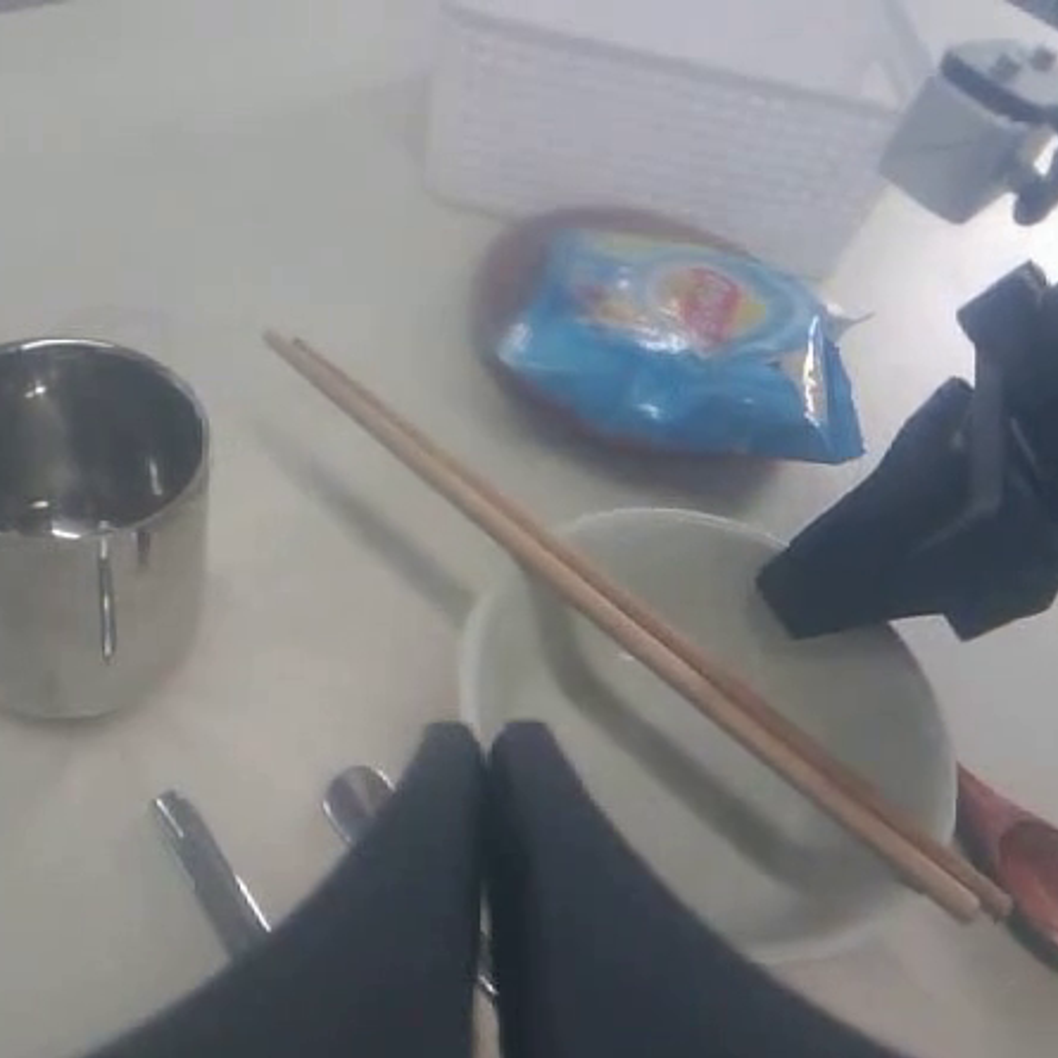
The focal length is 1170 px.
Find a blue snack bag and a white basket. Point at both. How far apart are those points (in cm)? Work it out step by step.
Blue snack bag: at (678, 334), depth ≈ 42.9 cm
White basket: at (655, 108), depth ≈ 50.7 cm
Difference across the image ≈ 10.9 cm
Depth difference = 50.7 − 42.9 = 7.8 cm
Straight-line distance = √(difference across the image² + depth difference²) = √(10.9² + 7.8²) = 13.4 cm
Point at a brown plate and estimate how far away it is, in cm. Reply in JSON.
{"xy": [512, 281], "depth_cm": 47.1}
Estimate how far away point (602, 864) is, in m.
0.084
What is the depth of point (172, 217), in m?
0.518
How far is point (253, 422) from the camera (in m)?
0.441
